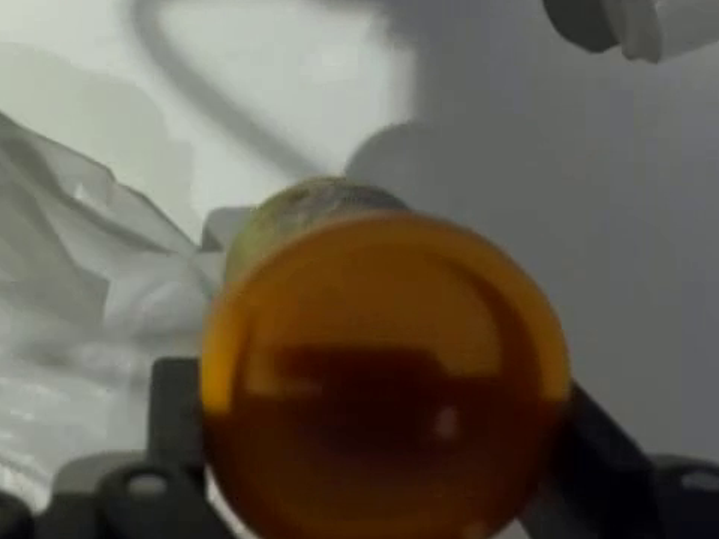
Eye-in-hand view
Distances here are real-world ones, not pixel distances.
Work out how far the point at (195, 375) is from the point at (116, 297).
It's about 14.4cm.
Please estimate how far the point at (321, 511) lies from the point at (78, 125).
They're about 17.6cm apart.
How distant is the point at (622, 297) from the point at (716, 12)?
Somewhere around 9.5cm.
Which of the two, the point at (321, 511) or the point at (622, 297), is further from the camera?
I think the point at (622, 297).
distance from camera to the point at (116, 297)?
It's roughly 29.0cm from the lens.
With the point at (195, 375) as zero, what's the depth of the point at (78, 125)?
14.7cm farther.
